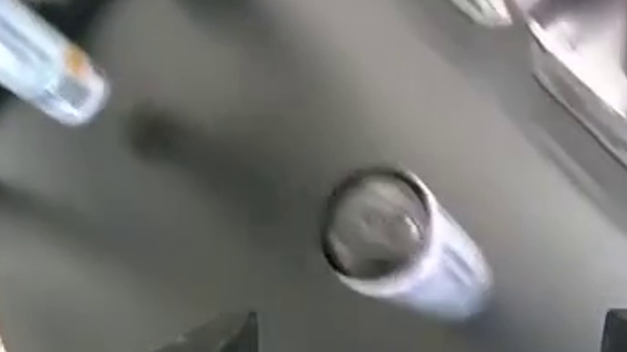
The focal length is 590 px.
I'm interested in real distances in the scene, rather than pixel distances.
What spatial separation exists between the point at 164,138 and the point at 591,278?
0.37 meters

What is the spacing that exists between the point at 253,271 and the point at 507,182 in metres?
0.20

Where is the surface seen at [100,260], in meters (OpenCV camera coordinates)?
(-0.184, 0.075, 0.529)

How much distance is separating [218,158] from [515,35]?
256 mm

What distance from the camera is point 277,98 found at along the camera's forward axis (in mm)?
504

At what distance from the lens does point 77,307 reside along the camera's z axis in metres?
0.52

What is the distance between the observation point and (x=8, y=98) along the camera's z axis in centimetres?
64.3

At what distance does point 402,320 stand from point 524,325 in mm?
83

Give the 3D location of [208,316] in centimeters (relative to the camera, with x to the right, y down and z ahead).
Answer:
(-8.2, 11.1, 46.7)

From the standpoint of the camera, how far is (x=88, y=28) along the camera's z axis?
2.050ft

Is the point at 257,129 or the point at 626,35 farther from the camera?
the point at 257,129

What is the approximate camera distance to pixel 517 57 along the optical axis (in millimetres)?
427

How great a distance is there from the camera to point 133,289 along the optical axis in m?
0.51

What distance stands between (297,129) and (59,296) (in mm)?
261

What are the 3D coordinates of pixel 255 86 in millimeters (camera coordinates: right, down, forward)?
(-48, -75, 517)

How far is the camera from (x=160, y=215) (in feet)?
1.70

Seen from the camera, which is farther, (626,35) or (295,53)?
(295,53)

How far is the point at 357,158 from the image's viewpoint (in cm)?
45.6

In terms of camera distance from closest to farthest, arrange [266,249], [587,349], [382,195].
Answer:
1. [382,195]
2. [587,349]
3. [266,249]

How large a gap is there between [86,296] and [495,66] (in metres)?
0.39

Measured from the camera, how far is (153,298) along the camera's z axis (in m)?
0.49

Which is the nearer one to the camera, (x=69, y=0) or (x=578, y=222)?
(x=578, y=222)

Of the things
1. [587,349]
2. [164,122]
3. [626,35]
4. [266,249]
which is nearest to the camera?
[587,349]
